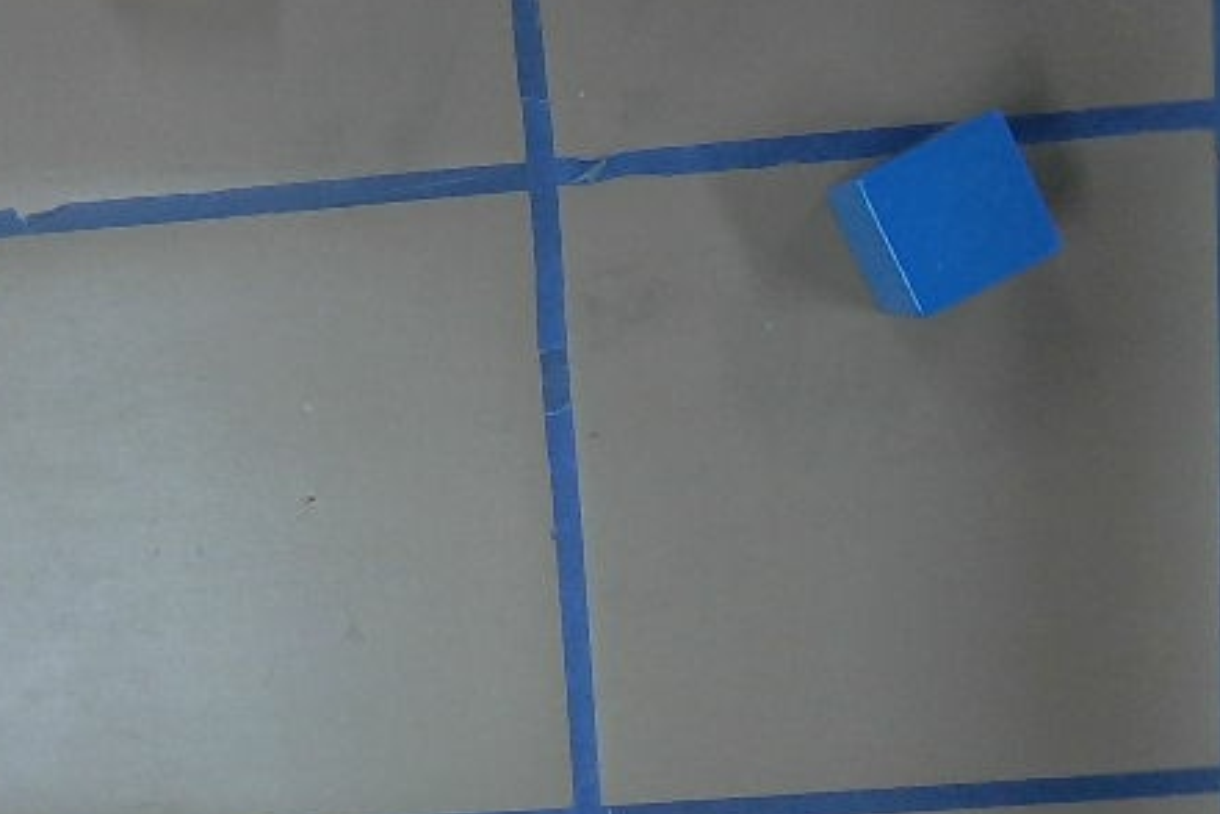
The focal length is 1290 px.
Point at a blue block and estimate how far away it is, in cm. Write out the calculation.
Location: (941, 222)
Edges: (911, 150), (979, 289)
Size in pixels = sqrt((979 - 911)^2 + (289 - 150)^2) = 155 px
True size: about 4.8 cm
Distance = focal length * true size / size in pixels = 1290 * 4.8 / 155 = 39.9 cm
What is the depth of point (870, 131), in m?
0.446
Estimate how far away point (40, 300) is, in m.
0.467
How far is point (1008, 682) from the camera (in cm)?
46.9
